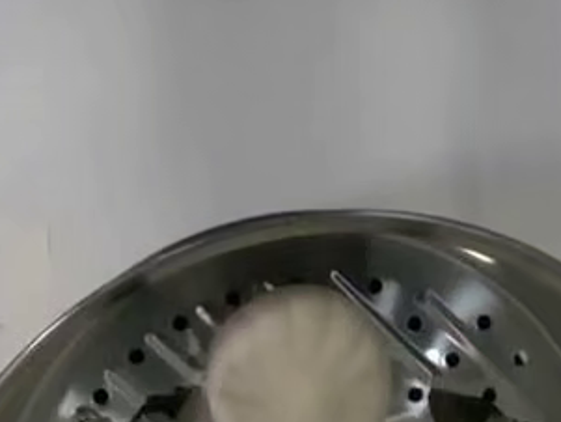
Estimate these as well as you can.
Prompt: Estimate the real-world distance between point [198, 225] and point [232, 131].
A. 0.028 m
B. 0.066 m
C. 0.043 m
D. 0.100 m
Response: B

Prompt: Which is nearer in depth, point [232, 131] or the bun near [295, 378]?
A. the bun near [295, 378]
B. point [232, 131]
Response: A

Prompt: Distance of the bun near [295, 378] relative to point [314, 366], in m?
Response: 0.008 m

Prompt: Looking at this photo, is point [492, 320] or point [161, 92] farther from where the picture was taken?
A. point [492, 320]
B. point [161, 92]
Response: B

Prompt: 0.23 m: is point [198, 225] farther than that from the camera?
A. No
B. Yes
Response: B

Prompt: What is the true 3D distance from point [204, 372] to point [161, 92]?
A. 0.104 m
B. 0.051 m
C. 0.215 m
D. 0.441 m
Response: C

